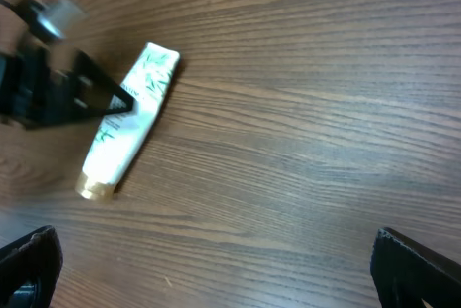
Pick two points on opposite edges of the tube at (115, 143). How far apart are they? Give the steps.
Actual size ≈ 21.0 cm
Edges: (87, 198), (165, 49)
Size in the image = √((165 - 87)² + (198 - 49)²) = 168 px
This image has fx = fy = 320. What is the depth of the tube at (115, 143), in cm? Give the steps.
Distance from the camera = focal length × actual size / size in the image = 320 × 21.0 / 168 = 40.0 cm
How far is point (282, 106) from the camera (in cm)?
35.8
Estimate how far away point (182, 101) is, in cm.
41.1
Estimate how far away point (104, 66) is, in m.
0.473
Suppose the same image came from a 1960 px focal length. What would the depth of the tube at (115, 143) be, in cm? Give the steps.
Distance from the camera = focal length × actual size / size in the image = 1960 × 21.0 / 168 = 245.0 cm
